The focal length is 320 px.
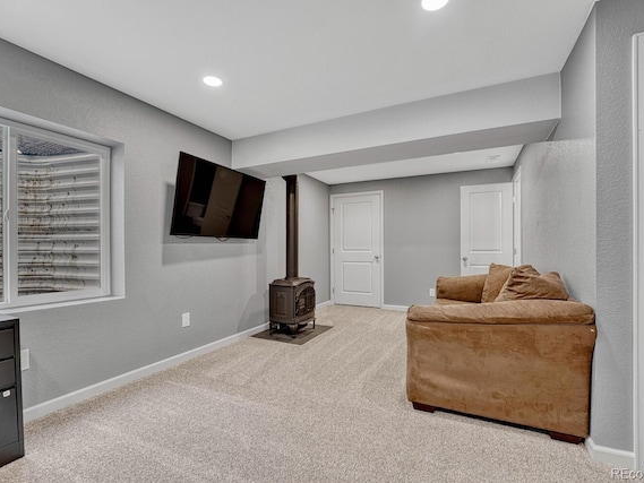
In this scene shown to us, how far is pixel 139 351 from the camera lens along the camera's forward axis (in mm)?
2725

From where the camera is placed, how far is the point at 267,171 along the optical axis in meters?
3.75

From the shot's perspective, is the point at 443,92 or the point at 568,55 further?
the point at 443,92

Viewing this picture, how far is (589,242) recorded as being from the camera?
1707 mm

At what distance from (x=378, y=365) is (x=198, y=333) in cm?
184

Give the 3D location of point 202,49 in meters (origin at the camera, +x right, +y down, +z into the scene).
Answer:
(-0.76, -1.22, 2.01)

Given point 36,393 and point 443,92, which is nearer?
point 36,393

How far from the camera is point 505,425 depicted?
196cm

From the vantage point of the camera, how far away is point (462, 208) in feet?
16.3

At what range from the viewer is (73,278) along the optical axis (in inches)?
97.9

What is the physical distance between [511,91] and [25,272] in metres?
3.73

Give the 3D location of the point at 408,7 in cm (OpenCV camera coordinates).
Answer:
(45, -122, 166)

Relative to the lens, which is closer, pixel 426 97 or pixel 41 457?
pixel 41 457

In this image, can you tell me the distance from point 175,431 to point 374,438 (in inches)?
46.8

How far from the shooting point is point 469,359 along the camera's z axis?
1.97m

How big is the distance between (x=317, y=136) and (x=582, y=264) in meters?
2.34

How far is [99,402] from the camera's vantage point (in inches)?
90.4

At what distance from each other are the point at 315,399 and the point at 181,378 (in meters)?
1.21

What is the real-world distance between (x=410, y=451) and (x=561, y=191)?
1970 millimetres

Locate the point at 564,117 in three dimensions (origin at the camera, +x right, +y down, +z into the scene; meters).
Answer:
(1.68, -0.86, 2.21)

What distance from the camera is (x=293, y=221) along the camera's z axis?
421 cm

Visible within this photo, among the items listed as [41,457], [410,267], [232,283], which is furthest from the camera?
[410,267]

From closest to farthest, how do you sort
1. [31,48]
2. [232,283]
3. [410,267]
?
1. [31,48]
2. [232,283]
3. [410,267]
